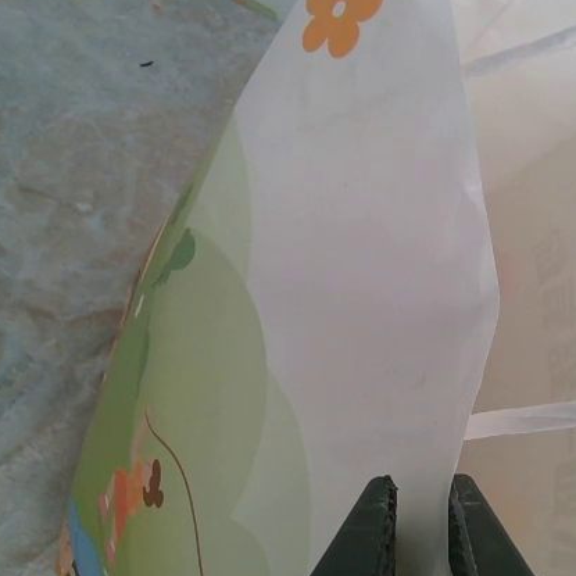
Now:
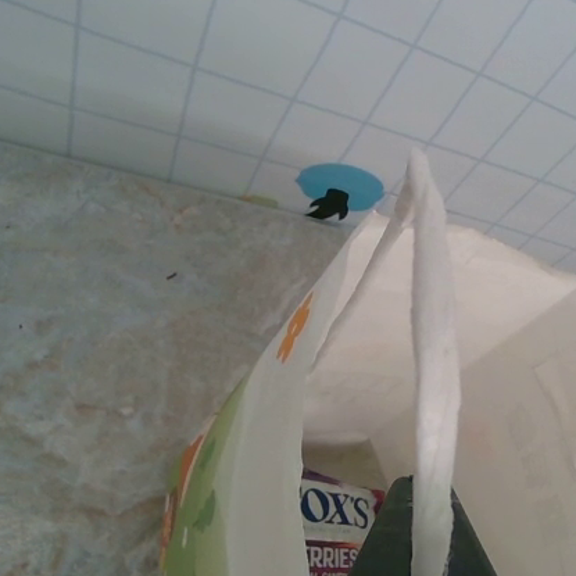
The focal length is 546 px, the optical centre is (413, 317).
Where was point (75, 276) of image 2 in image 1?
[22, 35]
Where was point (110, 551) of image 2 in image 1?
[57, 359]
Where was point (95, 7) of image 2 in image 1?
out of view
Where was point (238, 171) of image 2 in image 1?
out of view
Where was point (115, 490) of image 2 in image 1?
[67, 293]
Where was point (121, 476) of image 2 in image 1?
[74, 279]
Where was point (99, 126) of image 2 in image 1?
out of view
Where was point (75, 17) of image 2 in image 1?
out of view
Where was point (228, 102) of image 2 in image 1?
out of view
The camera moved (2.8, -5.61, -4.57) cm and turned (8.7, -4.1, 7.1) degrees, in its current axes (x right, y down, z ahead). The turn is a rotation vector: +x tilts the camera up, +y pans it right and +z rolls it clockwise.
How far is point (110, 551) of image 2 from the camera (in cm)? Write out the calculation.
Same point in image 1: (57, 359)
Lens distortion: small
With the camera's turn undone = (57, 359) rotated by (-8.7, 4.1, -7.1) degrees = (114, 481)
Shift in y = 481 - 551 = -70 px
Pixels from centre = 481 - 317 = 164 px
Depth = (focal length * move down - pixels from centre * move ahead) / shift = (546 * (-5.61) - 164 * (-4.57)) / (-70) = (-3063.06 - (-749.48)) / (-70) = -2313.58 / (-70) = 33.1 cm
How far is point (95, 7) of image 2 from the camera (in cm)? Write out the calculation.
Same point in image 1: out of view, so can't triangulate
Depth by eye ~ 36.3 cm
